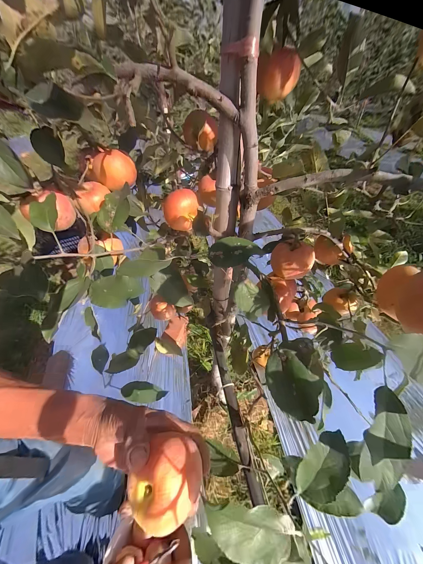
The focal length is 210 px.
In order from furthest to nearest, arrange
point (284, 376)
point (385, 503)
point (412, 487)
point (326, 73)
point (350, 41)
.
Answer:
point (412, 487) → point (326, 73) → point (350, 41) → point (385, 503) → point (284, 376)

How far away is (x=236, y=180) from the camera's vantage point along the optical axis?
1.158 ft

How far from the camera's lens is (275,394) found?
246 millimetres

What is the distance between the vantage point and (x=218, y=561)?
9.06 inches

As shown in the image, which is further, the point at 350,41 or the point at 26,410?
the point at 350,41

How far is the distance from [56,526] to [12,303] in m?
1.52

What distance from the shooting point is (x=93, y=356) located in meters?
0.53

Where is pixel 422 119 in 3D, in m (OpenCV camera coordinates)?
(0.239, -0.184, 0.231)

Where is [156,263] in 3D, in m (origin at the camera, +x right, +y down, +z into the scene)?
(-0.084, -0.028, 0.312)

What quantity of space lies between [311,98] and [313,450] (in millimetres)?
777

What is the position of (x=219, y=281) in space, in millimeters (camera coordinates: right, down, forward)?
(20, -1, 513)

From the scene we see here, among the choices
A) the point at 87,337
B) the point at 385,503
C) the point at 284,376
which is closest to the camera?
the point at 284,376

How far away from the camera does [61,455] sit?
493mm

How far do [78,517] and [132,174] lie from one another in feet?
4.29

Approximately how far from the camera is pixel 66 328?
4.516ft

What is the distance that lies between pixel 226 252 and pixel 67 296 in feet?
0.89

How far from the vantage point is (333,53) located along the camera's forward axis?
46.0 centimetres

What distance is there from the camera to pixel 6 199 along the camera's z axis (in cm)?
34.9

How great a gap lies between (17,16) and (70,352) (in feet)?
4.71

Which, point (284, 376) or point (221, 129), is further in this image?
point (221, 129)

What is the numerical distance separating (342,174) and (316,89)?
45.6cm

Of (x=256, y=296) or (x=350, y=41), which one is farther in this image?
(x=350, y=41)

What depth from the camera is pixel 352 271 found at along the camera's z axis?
0.48 m
